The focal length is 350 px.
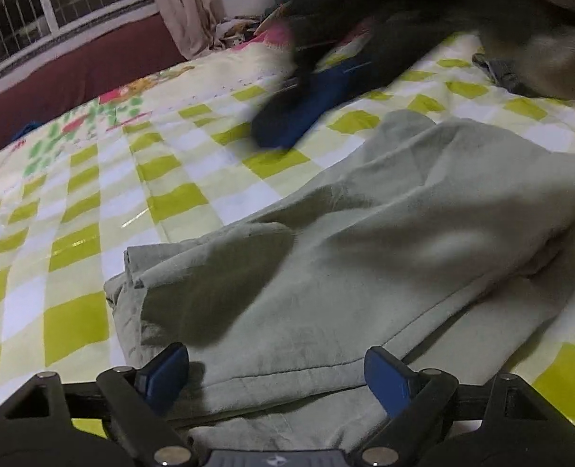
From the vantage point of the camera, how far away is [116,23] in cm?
170.5

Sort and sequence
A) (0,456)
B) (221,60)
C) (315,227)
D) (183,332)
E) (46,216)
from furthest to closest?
(221,60)
(46,216)
(315,227)
(183,332)
(0,456)

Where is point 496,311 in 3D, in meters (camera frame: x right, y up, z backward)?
(0.111, -0.038, -0.160)

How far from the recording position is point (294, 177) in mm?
324

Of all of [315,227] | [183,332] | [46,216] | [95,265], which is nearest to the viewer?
[183,332]

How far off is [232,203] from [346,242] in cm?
14.7

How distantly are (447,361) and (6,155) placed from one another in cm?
124.3

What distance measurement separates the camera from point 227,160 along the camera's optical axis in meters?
0.384

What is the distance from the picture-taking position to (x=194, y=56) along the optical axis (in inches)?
74.61

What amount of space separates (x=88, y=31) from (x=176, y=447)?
238.7 centimetres

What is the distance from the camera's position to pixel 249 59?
840 mm

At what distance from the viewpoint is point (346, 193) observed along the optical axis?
0.739 ft

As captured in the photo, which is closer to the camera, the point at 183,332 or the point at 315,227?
the point at 183,332

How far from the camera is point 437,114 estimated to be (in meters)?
0.388

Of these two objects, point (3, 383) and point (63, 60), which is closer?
point (3, 383)

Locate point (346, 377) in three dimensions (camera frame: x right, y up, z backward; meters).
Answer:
(0.026, -0.061, -0.140)

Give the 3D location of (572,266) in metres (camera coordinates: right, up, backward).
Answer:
(0.180, -0.015, -0.167)

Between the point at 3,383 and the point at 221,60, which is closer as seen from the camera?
the point at 3,383

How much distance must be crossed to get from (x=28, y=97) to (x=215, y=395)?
2.260 meters

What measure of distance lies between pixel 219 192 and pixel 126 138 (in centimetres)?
31.8

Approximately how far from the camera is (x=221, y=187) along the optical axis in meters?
0.336

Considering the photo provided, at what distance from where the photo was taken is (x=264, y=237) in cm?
18.7

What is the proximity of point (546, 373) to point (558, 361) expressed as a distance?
0.40 inches
